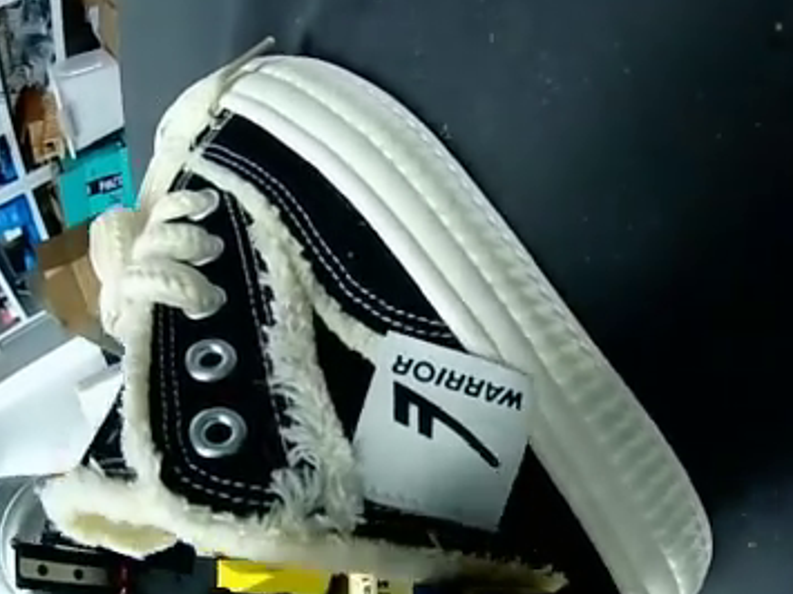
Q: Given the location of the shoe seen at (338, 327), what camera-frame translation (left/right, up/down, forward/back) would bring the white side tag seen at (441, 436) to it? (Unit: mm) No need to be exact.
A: 21 millimetres to the left, 22 millimetres up and 13 millimetres forward.
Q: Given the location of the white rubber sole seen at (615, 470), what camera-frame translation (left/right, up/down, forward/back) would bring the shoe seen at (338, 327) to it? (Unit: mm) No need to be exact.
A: 59 millimetres to the right, 31 millimetres down and 13 millimetres back.
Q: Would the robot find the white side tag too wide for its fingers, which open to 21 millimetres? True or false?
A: True.
